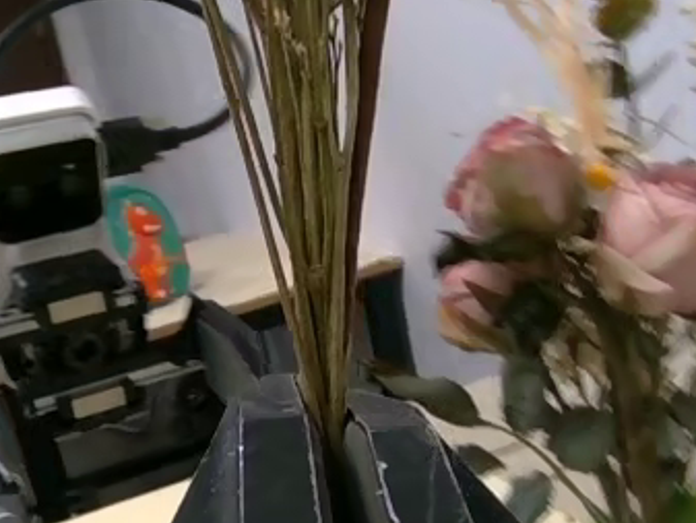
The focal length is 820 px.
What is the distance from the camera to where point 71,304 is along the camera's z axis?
267mm

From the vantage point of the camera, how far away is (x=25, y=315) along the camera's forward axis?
265mm

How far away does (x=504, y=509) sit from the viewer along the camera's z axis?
0.240ft

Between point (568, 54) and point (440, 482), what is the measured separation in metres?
0.214

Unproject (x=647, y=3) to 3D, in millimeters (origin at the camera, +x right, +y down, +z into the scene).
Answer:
(91, -79, 270)

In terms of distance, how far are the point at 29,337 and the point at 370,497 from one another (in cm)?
22.2

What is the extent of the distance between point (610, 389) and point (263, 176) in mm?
204

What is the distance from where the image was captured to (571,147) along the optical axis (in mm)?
243

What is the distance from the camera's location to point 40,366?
272 mm

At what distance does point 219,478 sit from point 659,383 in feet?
0.686

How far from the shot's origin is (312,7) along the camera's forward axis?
7.9 cm

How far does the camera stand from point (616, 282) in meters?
0.231

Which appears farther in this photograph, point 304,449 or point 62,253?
point 62,253

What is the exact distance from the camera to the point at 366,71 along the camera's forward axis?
0.264 ft

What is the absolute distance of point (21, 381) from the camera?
271mm

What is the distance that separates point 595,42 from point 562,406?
4.49 inches

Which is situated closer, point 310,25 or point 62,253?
point 310,25

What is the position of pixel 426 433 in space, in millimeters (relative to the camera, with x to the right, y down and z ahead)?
(8, 17, 81)

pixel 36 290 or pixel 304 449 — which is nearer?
pixel 304 449

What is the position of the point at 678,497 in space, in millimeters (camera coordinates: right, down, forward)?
(101, 73, 259)

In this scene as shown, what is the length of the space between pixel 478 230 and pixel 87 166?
0.130 metres
